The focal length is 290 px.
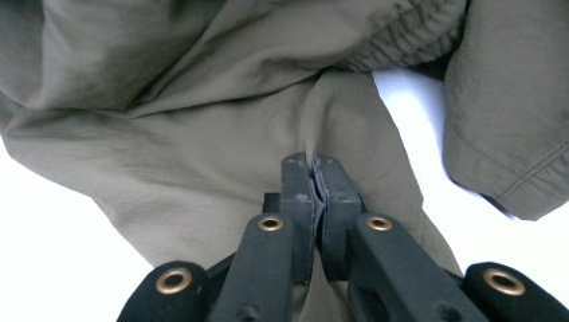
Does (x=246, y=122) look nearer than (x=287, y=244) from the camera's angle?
No

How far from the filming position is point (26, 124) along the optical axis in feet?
0.459

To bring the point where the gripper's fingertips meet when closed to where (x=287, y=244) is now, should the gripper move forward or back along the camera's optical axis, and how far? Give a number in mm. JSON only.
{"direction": "back", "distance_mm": 49}

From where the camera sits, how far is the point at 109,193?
0.115 m

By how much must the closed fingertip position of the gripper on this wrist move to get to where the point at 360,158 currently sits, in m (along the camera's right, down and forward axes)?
(0.024, -0.007, 0.014)

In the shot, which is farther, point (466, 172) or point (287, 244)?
point (466, 172)

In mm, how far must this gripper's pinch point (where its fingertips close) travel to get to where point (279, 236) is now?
48

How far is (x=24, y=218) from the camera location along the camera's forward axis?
0.134 meters

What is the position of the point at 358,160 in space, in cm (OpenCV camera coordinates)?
(3.2, 0.0, 12.6)

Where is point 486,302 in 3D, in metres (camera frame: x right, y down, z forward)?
(0.036, 0.025, 0.052)

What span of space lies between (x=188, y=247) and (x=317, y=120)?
0.070 meters

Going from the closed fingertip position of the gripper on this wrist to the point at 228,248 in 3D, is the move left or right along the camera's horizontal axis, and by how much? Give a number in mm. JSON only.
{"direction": "left", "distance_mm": 29}

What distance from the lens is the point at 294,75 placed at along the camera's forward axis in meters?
0.144

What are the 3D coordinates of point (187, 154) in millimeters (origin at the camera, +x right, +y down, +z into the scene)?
(-43, -3, 130)

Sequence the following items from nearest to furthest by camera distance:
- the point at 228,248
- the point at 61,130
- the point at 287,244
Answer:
the point at 287,244 → the point at 228,248 → the point at 61,130

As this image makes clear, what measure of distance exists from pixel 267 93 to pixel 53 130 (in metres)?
0.106

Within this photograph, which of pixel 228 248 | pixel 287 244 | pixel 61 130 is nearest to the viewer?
pixel 287 244

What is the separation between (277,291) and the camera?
52mm

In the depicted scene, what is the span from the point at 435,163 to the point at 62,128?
0.189 meters

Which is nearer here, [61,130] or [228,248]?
[228,248]

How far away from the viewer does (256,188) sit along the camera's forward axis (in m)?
0.119

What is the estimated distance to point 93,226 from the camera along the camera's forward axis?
116mm

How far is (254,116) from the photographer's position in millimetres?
140

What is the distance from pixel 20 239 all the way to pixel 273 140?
0.399 ft

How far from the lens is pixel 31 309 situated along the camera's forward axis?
118mm

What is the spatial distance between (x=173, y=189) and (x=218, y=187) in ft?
0.057

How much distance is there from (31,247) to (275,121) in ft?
0.401
